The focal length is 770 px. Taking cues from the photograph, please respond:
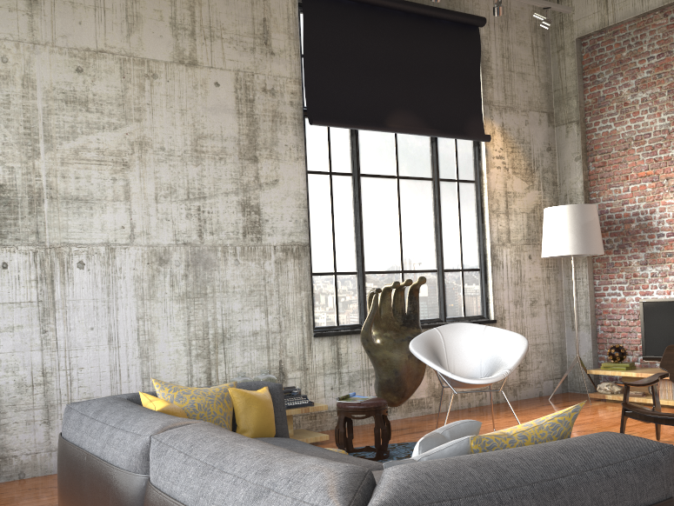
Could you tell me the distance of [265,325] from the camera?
732 centimetres

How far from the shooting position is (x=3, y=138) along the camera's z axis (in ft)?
20.0

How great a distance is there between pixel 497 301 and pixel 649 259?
176 cm

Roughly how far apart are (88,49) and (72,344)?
2.50 metres

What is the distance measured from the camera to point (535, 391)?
368 inches

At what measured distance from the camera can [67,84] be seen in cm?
643

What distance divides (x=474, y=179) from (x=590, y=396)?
2.83m

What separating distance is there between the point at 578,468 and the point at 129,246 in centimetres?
510

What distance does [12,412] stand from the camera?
5.97 m

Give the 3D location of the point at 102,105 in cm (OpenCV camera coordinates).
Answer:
(-201, -126, 659)

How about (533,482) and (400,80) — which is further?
(400,80)

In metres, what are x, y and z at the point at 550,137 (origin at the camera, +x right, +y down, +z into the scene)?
(2.67, -1.44, 9.82)

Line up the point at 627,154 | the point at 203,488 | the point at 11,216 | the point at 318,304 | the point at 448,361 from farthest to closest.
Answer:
the point at 627,154 > the point at 318,304 > the point at 448,361 > the point at 11,216 > the point at 203,488

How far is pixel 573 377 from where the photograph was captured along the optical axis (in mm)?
9636

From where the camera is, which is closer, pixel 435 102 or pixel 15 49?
pixel 15 49

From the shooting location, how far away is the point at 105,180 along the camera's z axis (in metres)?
6.55

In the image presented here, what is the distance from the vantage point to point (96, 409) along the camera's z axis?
3.80 metres

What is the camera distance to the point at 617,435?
248 cm

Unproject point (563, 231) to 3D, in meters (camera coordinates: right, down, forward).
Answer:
(2.55, -0.24, 8.76)

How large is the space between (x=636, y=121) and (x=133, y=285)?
6.03 m

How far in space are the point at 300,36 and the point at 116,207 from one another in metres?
2.70

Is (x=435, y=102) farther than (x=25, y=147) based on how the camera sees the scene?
Yes

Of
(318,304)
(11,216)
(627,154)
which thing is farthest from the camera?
(627,154)
